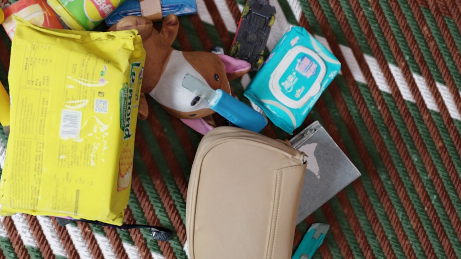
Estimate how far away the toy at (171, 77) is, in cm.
67.8
